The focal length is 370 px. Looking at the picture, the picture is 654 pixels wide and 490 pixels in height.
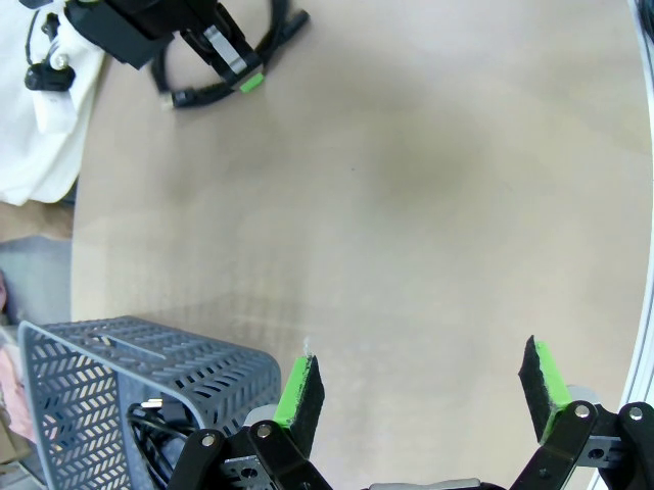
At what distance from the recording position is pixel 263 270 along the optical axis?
309 mm

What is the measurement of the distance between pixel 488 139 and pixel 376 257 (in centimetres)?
12.7

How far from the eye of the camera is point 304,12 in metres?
0.287

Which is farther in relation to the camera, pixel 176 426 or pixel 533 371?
pixel 176 426

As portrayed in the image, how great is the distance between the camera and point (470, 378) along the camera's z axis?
263 mm

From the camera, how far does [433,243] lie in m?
0.270

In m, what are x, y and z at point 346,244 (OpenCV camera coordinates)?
(0.015, -0.005, 0.289)

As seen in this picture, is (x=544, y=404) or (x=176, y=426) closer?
(x=544, y=404)

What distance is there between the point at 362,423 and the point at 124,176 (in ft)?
1.129

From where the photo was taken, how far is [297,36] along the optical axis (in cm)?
29.7

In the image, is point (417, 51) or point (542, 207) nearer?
point (542, 207)

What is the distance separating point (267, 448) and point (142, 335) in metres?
0.253

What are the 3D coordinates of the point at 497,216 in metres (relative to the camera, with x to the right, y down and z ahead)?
(0.126, -0.025, 0.256)

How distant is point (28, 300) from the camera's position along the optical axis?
1.785 m

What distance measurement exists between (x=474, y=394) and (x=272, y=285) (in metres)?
0.188

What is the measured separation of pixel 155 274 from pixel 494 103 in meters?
0.343

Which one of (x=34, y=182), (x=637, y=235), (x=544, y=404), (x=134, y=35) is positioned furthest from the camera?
(x=34, y=182)

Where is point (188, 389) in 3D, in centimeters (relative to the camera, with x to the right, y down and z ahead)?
(-8.4, 8.3, 20.2)

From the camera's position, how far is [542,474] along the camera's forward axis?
0.062 meters

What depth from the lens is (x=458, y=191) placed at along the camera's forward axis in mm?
264

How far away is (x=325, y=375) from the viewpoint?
11.61 inches

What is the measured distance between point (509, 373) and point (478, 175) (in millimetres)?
155

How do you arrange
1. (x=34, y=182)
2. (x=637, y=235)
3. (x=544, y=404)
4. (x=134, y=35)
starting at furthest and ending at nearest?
(x=34, y=182) → (x=637, y=235) → (x=134, y=35) → (x=544, y=404)
